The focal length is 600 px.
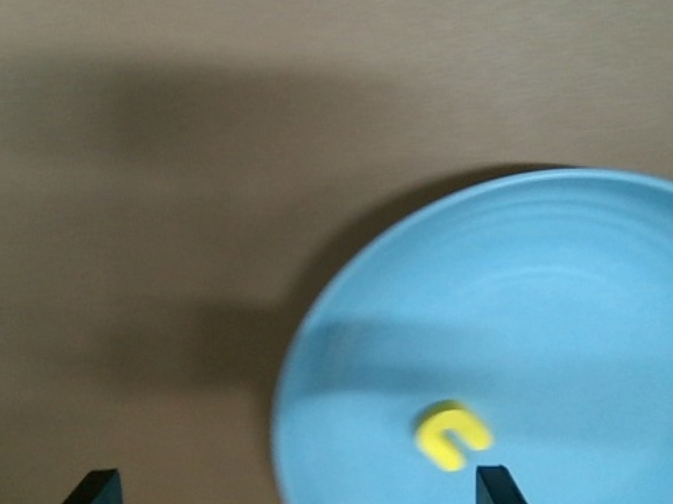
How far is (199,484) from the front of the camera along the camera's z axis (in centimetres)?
25.0

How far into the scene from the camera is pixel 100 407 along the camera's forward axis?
0.24m

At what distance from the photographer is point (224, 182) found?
214mm

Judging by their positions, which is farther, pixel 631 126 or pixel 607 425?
pixel 607 425

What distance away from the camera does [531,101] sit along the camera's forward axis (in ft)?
0.67

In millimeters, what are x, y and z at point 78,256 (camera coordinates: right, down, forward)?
(-96, 2, 223)

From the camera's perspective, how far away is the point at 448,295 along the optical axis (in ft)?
0.71

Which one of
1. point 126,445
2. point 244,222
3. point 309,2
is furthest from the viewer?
point 126,445

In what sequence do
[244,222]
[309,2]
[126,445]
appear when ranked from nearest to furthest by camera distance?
[309,2]
[244,222]
[126,445]

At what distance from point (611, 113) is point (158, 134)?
0.513 ft

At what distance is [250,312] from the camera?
0.23 m

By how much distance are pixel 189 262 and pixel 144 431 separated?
2.99 inches

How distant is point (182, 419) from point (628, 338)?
17.6cm

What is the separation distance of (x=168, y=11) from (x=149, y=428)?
15.9 centimetres

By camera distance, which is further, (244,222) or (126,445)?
(126,445)

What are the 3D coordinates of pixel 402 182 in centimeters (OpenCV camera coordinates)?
(2.3, -2.5, 21.2)

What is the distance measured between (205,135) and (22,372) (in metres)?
0.12

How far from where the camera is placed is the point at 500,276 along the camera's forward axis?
216mm

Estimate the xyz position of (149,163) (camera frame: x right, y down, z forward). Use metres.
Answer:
(-0.066, -0.031, 0.213)

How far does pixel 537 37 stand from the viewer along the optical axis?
7.80 inches

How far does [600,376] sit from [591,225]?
0.06 metres

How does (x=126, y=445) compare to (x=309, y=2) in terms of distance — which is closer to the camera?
(x=309, y=2)

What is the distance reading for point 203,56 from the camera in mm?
202
